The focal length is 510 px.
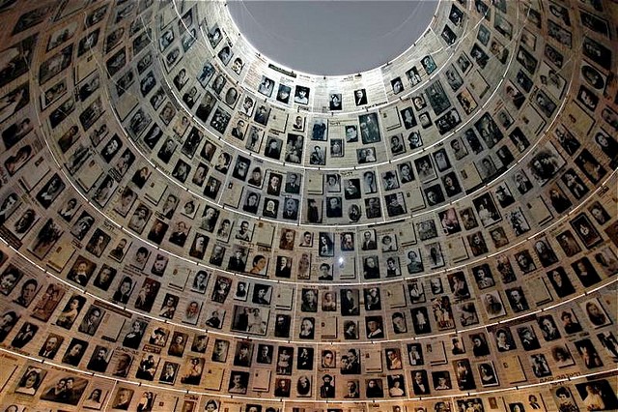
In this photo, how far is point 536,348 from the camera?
53.9 ft

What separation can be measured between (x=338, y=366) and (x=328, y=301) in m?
2.44

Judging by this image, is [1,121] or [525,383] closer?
[1,121]

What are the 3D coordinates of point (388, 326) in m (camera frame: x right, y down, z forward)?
(3.02, 4.56, 19.34)

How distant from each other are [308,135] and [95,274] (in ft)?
31.2

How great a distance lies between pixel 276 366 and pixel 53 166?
10.4m

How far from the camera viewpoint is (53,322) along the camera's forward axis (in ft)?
51.1

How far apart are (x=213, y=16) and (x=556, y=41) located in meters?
11.2

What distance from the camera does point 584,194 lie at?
15203 millimetres

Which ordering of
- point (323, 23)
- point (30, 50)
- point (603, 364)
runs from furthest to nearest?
point (323, 23) → point (603, 364) → point (30, 50)

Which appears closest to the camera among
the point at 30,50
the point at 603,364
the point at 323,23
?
the point at 30,50

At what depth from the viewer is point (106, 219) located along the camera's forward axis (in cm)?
1672

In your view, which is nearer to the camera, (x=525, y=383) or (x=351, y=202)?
(x=525, y=383)

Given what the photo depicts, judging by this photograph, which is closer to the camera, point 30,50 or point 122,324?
point 30,50

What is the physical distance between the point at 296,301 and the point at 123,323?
6.38 m

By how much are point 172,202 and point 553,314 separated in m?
13.4

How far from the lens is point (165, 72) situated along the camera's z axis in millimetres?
17438

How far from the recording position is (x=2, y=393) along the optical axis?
14391mm

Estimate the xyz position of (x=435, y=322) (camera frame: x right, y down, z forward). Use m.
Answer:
(4.65, 4.26, 18.67)

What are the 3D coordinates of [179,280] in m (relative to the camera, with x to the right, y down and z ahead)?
(-4.69, 2.70, 18.41)

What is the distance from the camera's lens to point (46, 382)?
15.3 meters

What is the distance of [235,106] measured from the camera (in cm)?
1966

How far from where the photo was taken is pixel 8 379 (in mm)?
14445
